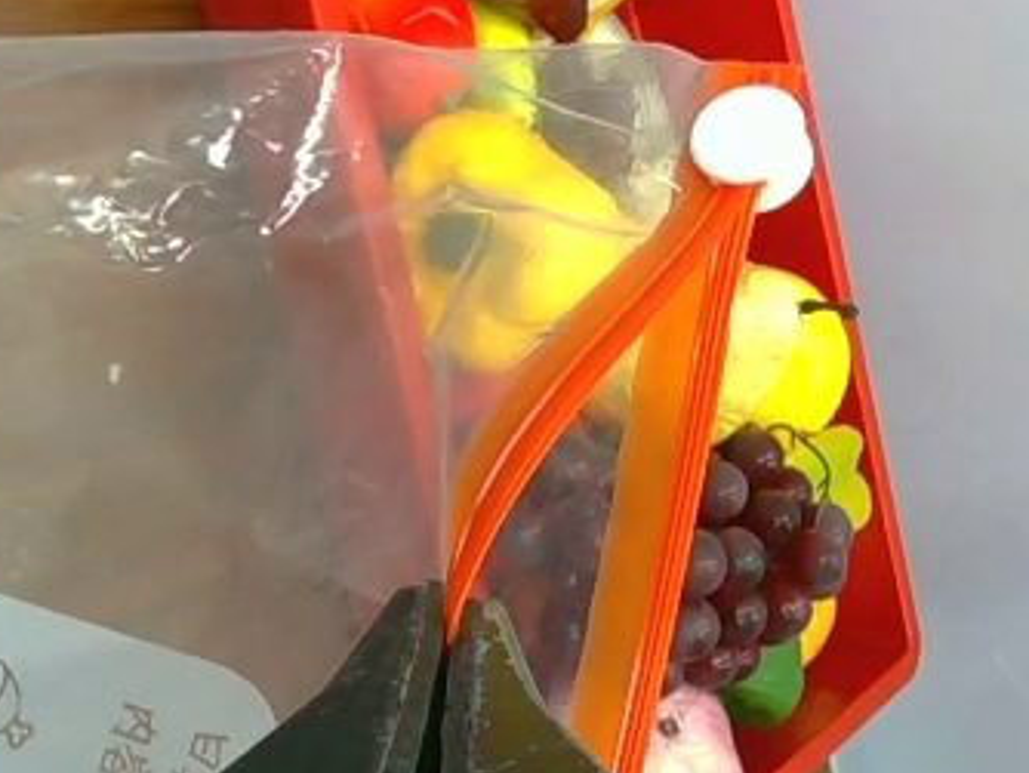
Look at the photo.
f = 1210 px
Tell me how wide the white slider is. Give it in cm. Answer in JSON.

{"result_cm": 1.6}

Please tell me the depth of the orange zipper as seen from the camera. Give it in cm. Answer in JSON.

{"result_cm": 16.1}

